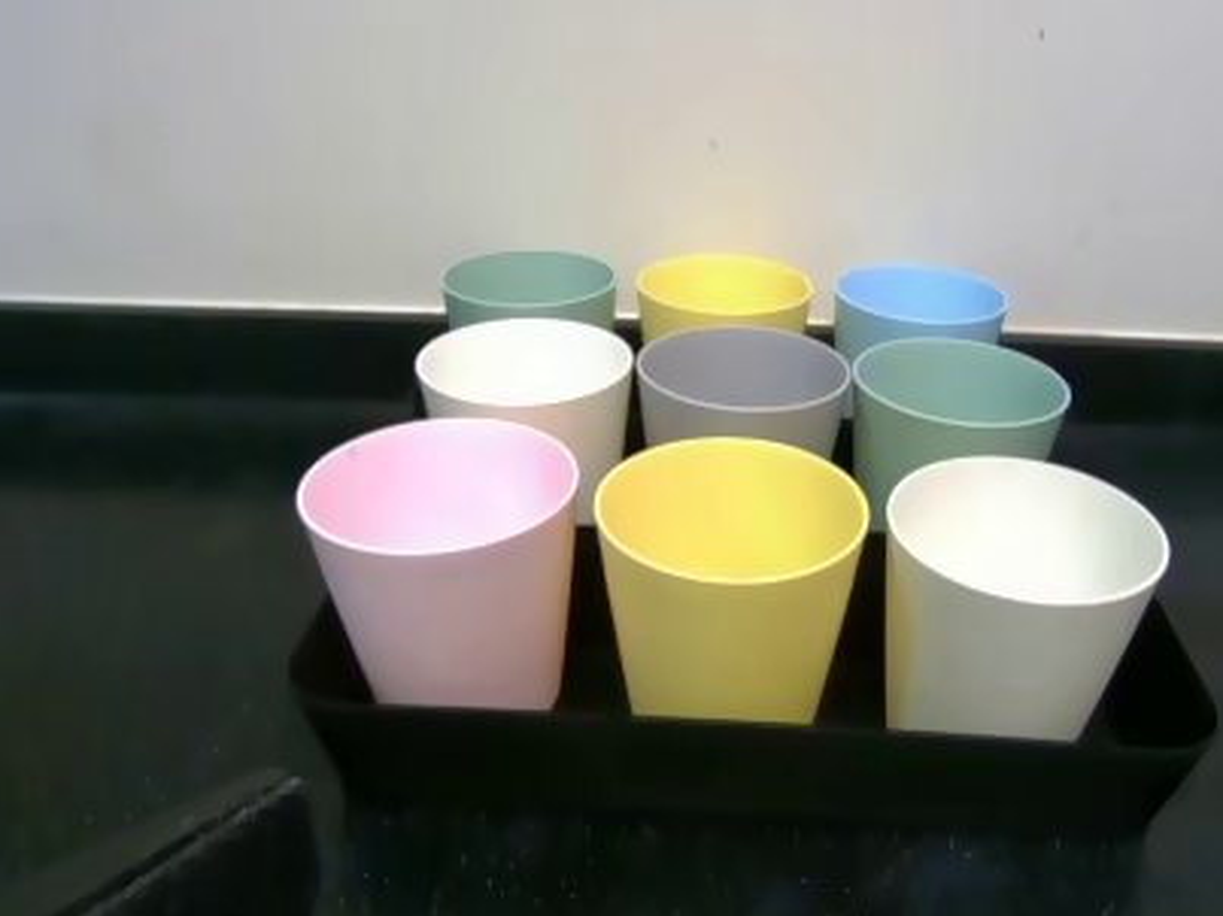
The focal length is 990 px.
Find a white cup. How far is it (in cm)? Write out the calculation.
Position in the image: (1027, 544)
Edges: (1013, 734), (1032, 462)
Size in the image = sqrt((1032 - 1013)^2 + (734 - 462)^2) = 273 px
Real size: about 8.0 cm
Depth = focal length * real size / size in the image = 990 * 8.0 / 273 = 29.0 cm
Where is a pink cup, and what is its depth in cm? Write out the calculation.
Position in the image: (432, 501)
Edges: (429, 701), (441, 419)
Size in the image = sqrt((441 - 429)^2 + (701 - 419)^2) = 282 px
Real size: about 8.5 cm
Depth = focal length * real size / size in the image = 990 * 8.5 / 282 = 29.8 cm
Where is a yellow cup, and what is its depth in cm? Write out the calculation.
Position in the image: (729, 514)
Edges: (719, 716), (735, 437)
Size in the image = sqrt((735 - 719)^2 + (716 - 437)^2) = 279 px
Real size: about 8.3 cm
Depth = focal length * real size / size in the image = 990 * 8.3 / 279 = 29.5 cm
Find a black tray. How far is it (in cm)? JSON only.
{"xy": [581, 756], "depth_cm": 27.5}
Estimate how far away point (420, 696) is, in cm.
28.0
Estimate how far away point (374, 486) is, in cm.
29.1
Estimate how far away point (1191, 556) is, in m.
0.422
